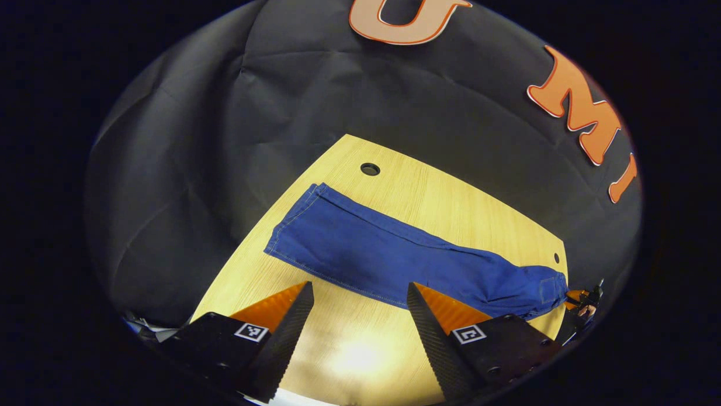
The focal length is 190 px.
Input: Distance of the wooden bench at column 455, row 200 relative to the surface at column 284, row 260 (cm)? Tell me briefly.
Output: Around 46.6 centimetres.
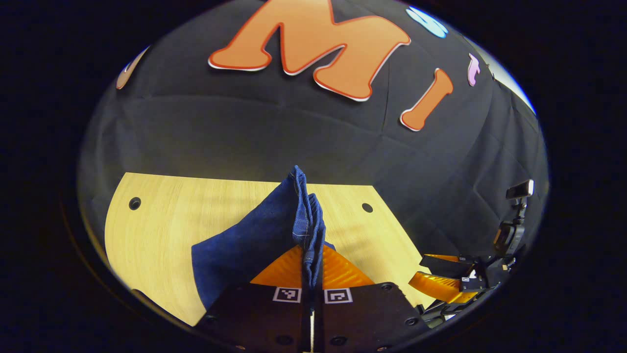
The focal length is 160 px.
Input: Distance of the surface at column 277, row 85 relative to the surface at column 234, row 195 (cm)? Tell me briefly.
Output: Around 37.7 centimetres.
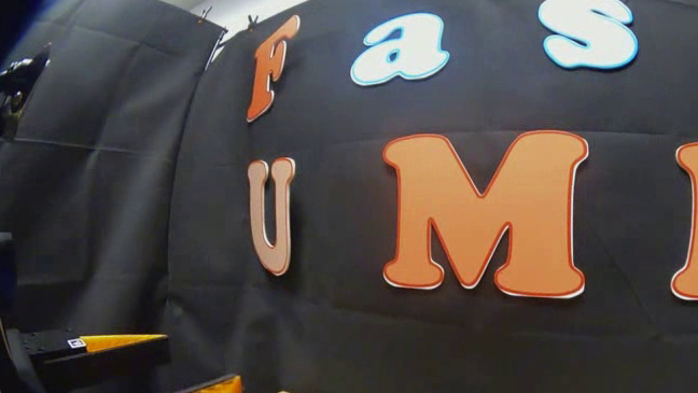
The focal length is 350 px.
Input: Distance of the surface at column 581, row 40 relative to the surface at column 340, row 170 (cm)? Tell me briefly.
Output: Around 52.6 centimetres.
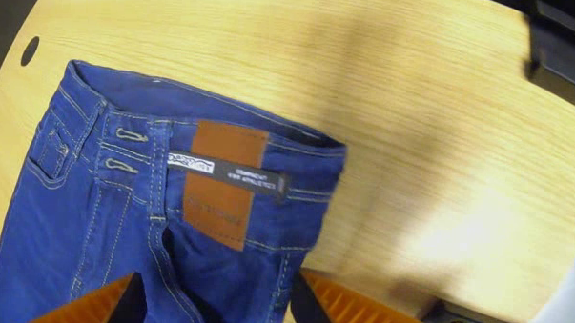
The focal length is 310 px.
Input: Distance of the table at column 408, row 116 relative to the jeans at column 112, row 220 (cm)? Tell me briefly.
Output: Around 18.3 centimetres.
